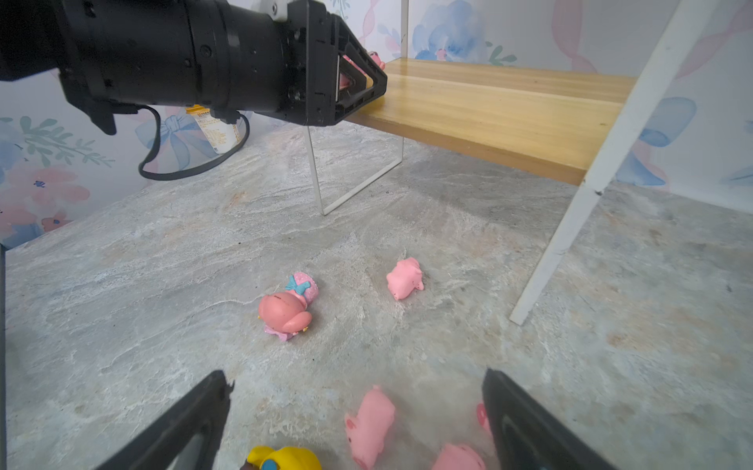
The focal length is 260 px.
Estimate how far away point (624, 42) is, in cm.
36.2
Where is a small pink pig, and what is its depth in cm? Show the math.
Pixel: (367, 428)
Endpoints: (345, 418), (386, 433)
Size in the image = sqrt((386 - 345)^2 + (433 - 418)^2) = 44 px
Real size ≈ 3.1 cm
Distance = focal length * real size / size in the image = 260 * 3.1 / 44 = 18.3 cm
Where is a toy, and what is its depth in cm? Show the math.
Pixel: (404, 279)
Endpoints: (388, 284), (421, 272)
Size in the image = sqrt((421 - 388)^2 + (284 - 272)^2) = 35 px
Real size ≈ 3.9 cm
Distance = focal length * real size / size in the image = 260 * 3.9 / 35 = 29.0 cm
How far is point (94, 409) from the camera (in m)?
0.24
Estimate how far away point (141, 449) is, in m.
0.06
